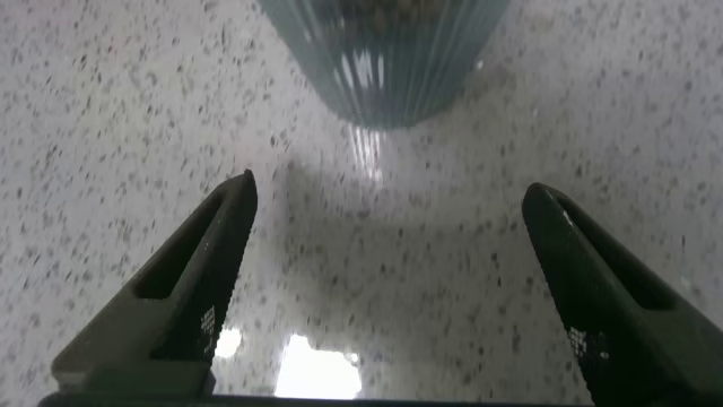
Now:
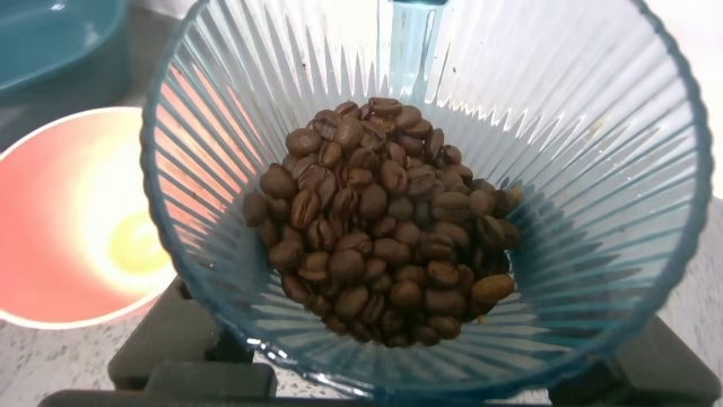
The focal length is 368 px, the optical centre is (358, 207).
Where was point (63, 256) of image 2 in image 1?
out of view
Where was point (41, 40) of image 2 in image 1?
out of view
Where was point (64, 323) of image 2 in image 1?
out of view
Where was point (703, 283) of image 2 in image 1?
out of view
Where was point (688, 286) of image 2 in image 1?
out of view
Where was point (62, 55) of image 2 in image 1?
out of view
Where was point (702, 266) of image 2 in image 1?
out of view
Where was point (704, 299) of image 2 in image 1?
out of view
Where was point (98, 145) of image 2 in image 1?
out of view
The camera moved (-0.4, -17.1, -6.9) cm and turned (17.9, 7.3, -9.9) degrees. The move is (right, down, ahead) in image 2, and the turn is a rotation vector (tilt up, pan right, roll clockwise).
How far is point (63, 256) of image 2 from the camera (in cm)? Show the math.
Match in image 1: out of view, so can't triangulate
Depth ≈ 25.5 cm
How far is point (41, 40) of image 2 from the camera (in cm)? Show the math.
Match in image 1: out of view, so can't triangulate
Depth ≈ 35.7 cm
